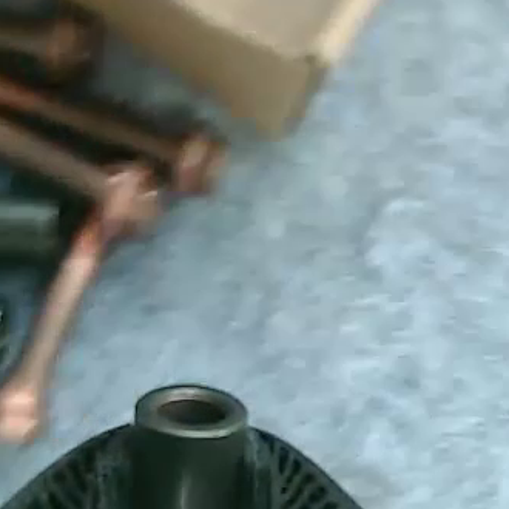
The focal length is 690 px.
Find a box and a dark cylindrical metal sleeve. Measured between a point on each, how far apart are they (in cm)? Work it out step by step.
Box: pixel (225, 28), depth ≈ 14.1 cm
Dark cylindrical metal sleeve: pixel (187, 437), depth ≈ 10.8 cm
Offset across the image ≈ 7.7 cm
Depth offset = 14.1 − 10.8 = 3.3 cm
Distance = √(offset across the image² + depth offset²) = √(7.7² + 3.3²) = 8.4 cm
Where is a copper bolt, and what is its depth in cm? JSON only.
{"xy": [195, 159], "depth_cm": 17.0}
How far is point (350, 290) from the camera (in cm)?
18.8
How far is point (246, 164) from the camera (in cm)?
18.7
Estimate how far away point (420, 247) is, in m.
0.19
